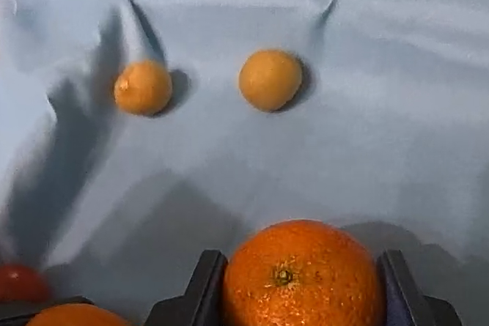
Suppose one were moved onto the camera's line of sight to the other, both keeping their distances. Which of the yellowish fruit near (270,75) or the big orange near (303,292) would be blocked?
the yellowish fruit
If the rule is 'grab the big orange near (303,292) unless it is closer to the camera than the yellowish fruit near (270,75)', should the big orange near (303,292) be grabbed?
no
